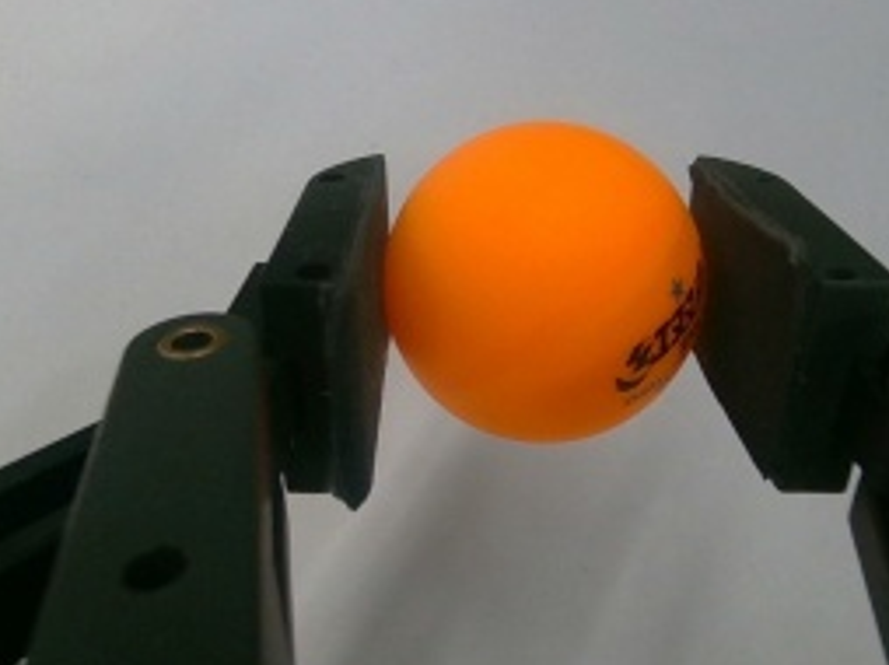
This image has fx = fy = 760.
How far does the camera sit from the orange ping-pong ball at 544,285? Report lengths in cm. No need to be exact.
The orange ping-pong ball at 544,285 sits about 8 cm away.
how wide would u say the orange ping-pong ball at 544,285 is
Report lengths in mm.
Somewhere near 39 mm.
